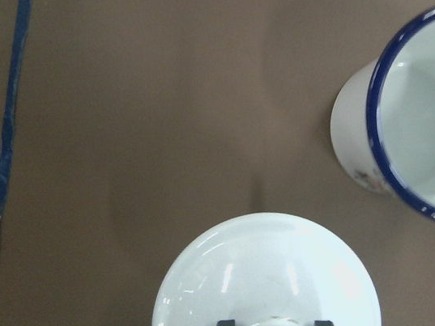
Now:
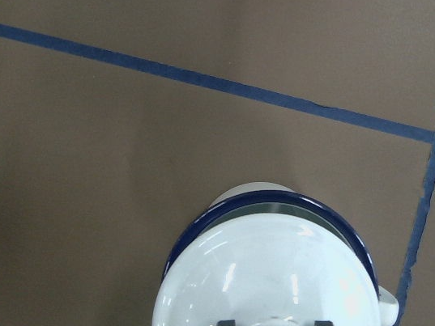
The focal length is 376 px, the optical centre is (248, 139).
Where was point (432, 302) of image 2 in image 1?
out of view
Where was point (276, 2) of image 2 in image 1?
out of view
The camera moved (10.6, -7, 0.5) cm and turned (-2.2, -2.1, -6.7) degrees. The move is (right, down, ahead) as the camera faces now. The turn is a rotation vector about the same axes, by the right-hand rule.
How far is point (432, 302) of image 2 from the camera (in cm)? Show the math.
Same point in image 1: out of view, so can't triangulate
Estimated depth: about 29.3 cm
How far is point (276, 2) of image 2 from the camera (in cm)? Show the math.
Same point in image 1: out of view, so can't triangulate
Estimated depth: about 29.2 cm
